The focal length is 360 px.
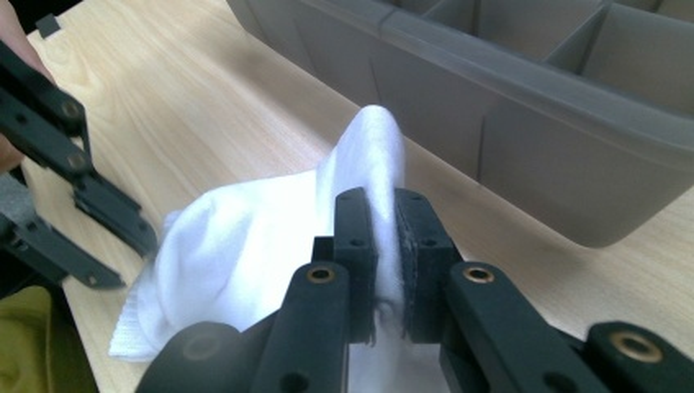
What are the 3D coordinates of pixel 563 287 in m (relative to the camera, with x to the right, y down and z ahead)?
(0.083, 0.034, 0.134)

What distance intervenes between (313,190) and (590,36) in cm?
13.4

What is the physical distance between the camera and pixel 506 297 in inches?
2.44

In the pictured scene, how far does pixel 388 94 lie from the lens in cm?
16.4

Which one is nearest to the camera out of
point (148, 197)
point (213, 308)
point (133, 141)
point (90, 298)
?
point (213, 308)

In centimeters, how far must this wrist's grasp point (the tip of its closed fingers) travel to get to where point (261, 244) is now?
6.1

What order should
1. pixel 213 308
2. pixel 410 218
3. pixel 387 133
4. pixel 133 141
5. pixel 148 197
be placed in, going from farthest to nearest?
1. pixel 133 141
2. pixel 148 197
3. pixel 213 308
4. pixel 387 133
5. pixel 410 218

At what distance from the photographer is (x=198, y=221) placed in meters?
0.16

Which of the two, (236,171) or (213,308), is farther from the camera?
(236,171)

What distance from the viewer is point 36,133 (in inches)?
5.37

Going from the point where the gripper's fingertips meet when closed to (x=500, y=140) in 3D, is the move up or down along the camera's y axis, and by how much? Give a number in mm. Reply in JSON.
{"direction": "up", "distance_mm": 28}

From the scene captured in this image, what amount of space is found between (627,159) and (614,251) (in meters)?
0.06

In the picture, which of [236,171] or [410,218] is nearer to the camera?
[410,218]

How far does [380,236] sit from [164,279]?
101mm

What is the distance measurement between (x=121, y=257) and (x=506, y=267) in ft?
0.64

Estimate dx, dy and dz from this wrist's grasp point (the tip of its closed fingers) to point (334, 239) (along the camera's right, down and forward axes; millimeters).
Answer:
(-11, 1, -36)

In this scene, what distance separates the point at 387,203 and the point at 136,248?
110 mm

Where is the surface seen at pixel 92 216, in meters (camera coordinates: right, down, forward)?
(-0.101, 0.008, 0.141)

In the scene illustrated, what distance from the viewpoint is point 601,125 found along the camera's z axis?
0.08 metres

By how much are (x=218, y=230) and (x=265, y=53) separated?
0.16m

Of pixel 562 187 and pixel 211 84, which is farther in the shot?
pixel 211 84

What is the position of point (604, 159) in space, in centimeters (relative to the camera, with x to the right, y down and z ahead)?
(7.1, -1.0, 9.6)

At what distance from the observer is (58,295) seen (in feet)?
0.94

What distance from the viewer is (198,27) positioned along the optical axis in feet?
0.99

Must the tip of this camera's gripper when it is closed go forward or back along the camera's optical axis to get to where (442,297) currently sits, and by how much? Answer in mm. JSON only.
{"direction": "back", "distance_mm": 37}

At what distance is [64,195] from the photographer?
23.2 centimetres

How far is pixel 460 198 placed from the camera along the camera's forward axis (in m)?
0.16
